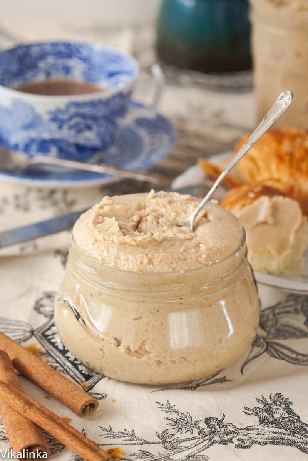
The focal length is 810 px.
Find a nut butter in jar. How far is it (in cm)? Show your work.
Position in the image: (157, 290)
Opposite edges: (62, 281), (258, 302)
Span in the image = √((258 - 62)² + (302 - 281)²) = 197 px
Actual span ≈ 8.3 cm
Distance from the camera = focal length · actual span / span in the image = 810 · 8.3 / 197 = 34.1 cm
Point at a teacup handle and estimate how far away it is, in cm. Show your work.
Position in the image: (157, 85)
Opposite edges: (152, 110), (156, 63)
Span in the image = √((156 - 152)² + (110 - 63)²) = 47 px
Actual span ≈ 3.6 cm
Distance from the camera = focal length · actual span / span in the image = 810 · 3.6 / 47 = 62.0 cm
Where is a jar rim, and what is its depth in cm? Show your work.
Position in the image: (166, 272)
Opposite edges: (71, 246), (243, 246)
Span in the image = 243 - 71 = 172 px
Actual span ≈ 7.1 cm
Distance from the camera = focal length · actual span / span in the image = 810 · 7.1 / 172 = 33.4 cm
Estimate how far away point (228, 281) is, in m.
0.345
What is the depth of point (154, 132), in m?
0.586
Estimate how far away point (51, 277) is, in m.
0.431
